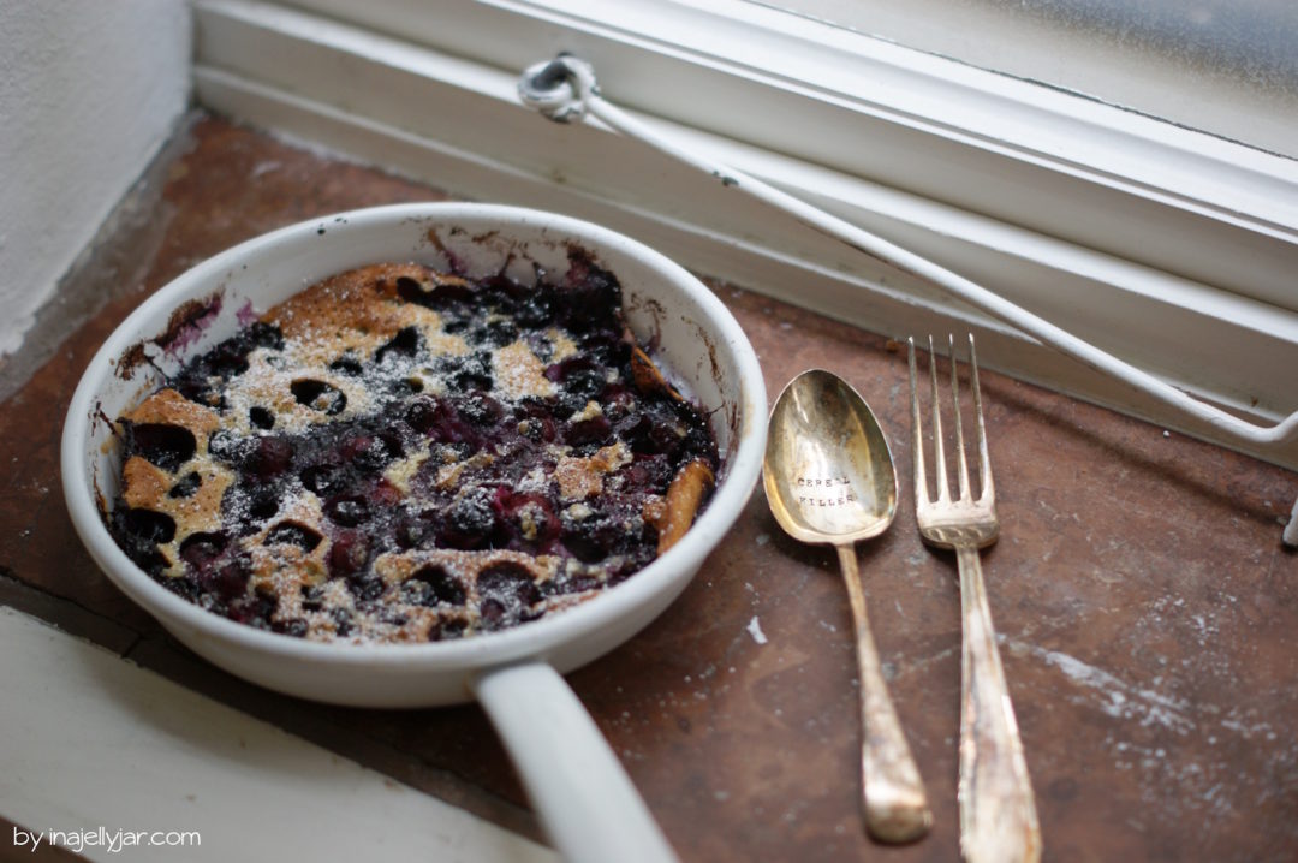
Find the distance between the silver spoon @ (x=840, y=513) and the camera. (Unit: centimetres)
roughly 60.7 centimetres
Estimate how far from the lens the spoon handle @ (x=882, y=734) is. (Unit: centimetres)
roughly 54.4 centimetres
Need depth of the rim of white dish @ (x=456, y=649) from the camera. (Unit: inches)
roughly 20.5 inches
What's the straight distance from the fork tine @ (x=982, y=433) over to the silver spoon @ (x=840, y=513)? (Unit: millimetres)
roughly 57 millimetres
